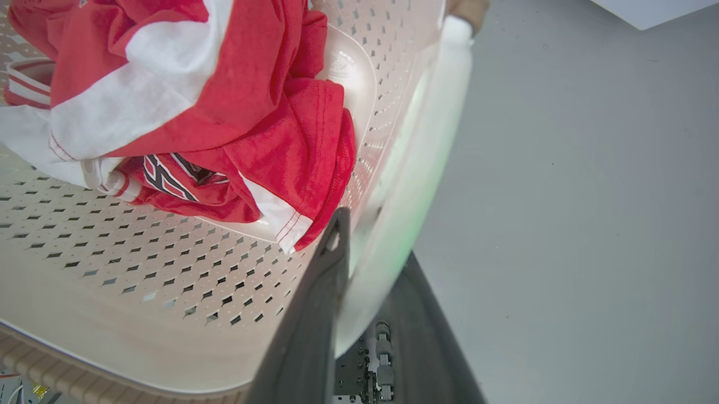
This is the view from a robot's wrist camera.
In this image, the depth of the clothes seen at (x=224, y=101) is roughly 18.3 centimeters.
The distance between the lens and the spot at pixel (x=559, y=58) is 37.9 centimeters.
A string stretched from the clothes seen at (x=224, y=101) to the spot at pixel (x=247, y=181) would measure 5.9 centimeters.
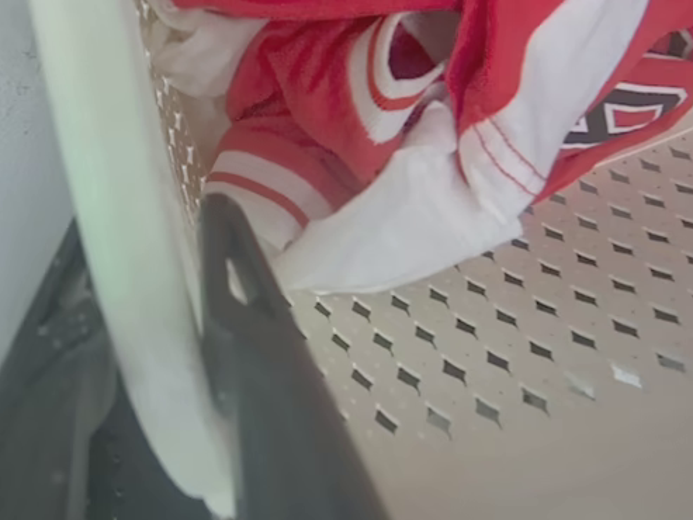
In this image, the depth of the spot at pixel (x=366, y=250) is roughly 21.8 centimeters.
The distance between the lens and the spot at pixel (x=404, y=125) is 20.7 centimeters.
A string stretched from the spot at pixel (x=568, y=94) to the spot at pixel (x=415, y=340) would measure 8.3 centimeters.
